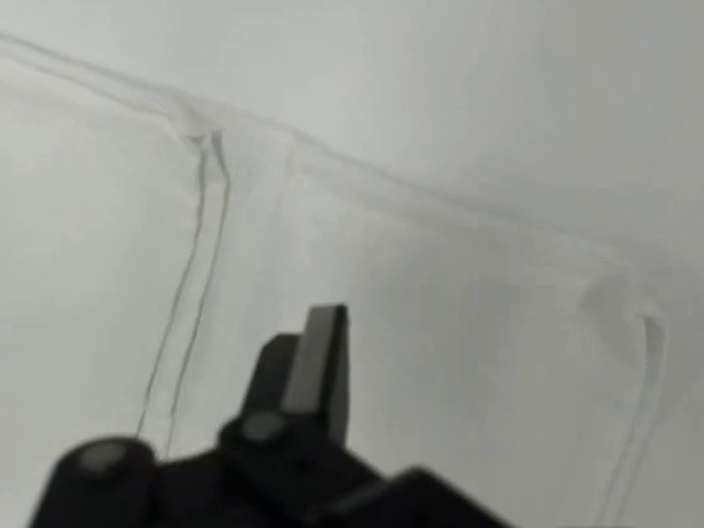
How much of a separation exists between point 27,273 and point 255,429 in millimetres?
263

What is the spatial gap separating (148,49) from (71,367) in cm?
12.7

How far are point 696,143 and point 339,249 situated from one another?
4.83 inches

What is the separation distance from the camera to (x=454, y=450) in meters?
0.311

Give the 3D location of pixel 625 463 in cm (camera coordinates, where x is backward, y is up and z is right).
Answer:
(-29.1, -6.6, 9.1)

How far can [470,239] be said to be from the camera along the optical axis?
11.58 inches

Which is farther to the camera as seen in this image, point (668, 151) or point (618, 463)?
point (618, 463)

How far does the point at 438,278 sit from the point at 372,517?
210 mm

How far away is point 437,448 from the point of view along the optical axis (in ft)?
1.025

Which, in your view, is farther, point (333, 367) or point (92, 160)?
point (92, 160)

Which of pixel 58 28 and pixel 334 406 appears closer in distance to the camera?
pixel 334 406

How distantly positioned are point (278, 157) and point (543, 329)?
10.8cm

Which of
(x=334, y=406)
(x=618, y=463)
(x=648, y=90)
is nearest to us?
(x=334, y=406)

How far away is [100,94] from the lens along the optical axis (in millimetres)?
329

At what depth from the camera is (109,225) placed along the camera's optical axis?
0.338 metres

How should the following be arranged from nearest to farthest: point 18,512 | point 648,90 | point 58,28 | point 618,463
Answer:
point 648,90 → point 618,463 → point 58,28 → point 18,512

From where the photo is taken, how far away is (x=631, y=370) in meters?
0.285

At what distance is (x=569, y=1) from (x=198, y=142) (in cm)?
13.7

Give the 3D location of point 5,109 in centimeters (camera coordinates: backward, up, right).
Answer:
(-34.4, 5.8, -12.9)

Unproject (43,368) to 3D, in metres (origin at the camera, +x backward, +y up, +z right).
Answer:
(-0.360, -0.041, -0.120)

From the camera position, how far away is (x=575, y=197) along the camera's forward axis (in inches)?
11.02

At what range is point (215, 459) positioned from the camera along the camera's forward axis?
119mm

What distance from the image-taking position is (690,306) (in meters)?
0.275
